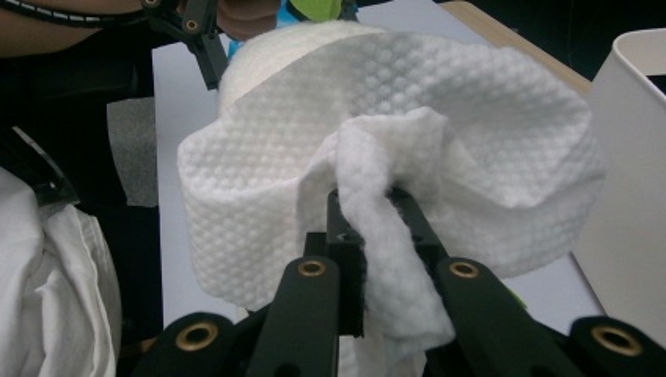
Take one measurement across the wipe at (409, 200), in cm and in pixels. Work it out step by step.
Actual size ≈ 15.3 cm
Edges: (221, 84), (523, 270)
Size in the image = √((523 - 221)² + (270 - 84)²) = 355 px
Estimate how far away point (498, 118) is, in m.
0.095
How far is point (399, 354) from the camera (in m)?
0.067
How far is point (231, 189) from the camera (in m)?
0.105
